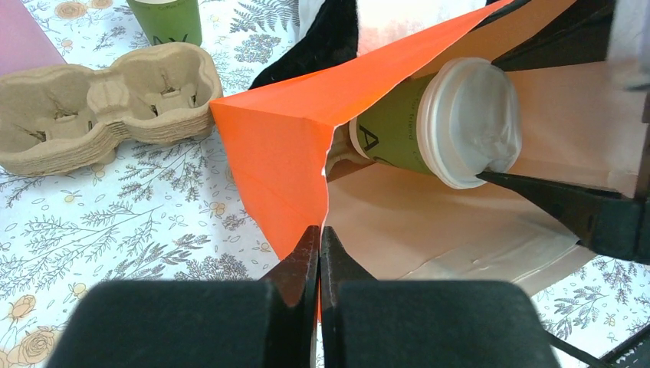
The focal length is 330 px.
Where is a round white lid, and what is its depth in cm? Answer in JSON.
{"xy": [467, 114], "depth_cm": 21.0}
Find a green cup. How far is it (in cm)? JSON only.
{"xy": [168, 18], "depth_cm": 37.6}
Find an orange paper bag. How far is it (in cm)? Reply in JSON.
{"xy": [278, 120], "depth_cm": 16.3}
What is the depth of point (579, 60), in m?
0.182
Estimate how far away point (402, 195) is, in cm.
29.3
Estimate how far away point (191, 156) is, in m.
0.381
